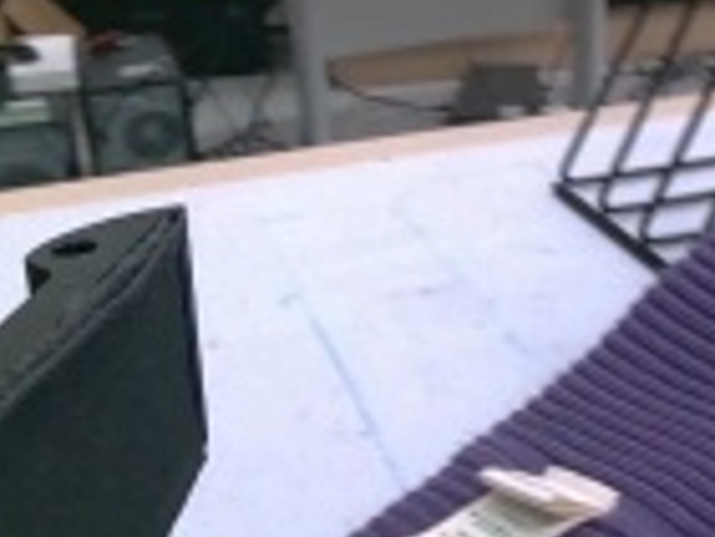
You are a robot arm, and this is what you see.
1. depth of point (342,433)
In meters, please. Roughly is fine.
0.3 m
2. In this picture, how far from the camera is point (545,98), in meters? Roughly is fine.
2.5 m
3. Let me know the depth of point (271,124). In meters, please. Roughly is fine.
2.6 m
